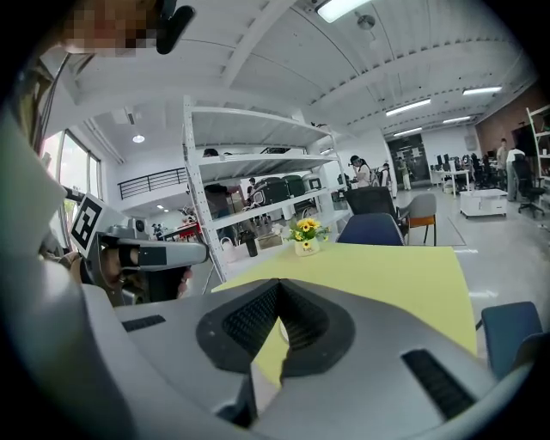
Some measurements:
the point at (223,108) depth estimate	2.7 ft
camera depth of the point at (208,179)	4.0 ft
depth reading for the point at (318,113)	8.8 ft
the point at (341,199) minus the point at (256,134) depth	13.6 ft
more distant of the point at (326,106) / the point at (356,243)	The point at (326,106)
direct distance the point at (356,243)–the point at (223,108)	4.6 ft
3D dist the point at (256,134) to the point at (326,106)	7.0 ft
